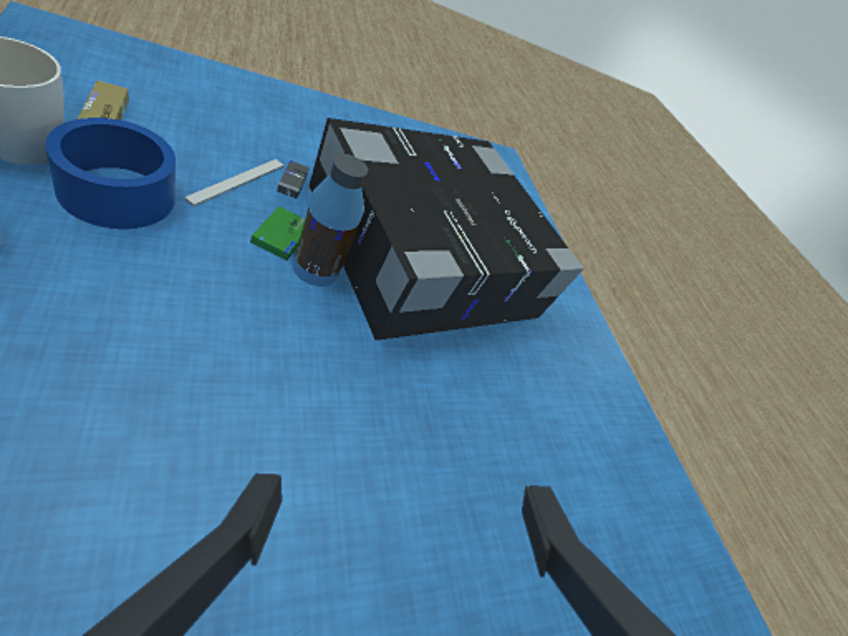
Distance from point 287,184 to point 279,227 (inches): 3
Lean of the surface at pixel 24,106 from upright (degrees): 3
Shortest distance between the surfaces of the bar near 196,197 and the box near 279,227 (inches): 2
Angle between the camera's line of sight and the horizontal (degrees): 44
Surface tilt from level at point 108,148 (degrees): 90
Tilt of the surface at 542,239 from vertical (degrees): 90
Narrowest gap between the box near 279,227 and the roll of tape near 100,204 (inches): 3
